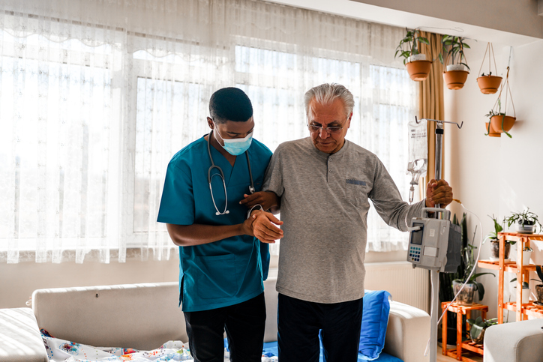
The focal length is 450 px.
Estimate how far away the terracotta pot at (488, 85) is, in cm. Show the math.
Edges: (476, 79), (502, 79)
Real size ~ 20.1 cm
Size in the image = 502 - 476 = 26 px
Distance from the camera = focal length * real size / size in the image = 450 * 20.1 / 26 = 347.9 cm
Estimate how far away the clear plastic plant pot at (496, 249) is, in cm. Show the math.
Edges: (490, 248), (510, 248)
Real size ~ 15.6 cm
Size in the image = 510 - 490 = 20 px
Distance from the camera = focal length * real size / size in the image = 450 * 15.6 / 20 = 351.0 cm
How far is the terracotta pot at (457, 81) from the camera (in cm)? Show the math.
Edges: (443, 73), (468, 73)
Real size ~ 20.9 cm
Size in the image = 468 - 443 = 25 px
Distance from the camera = focal length * real size / size in the image = 450 * 20.9 / 25 = 376.2 cm
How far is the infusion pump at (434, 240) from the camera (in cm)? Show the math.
Edges: (434, 207), (434, 270)
Real size ~ 17.5 cm
Size in the image = 270 - 207 = 63 px
Distance from the camera = focal length * real size / size in the image = 450 * 17.5 / 63 = 125.0 cm
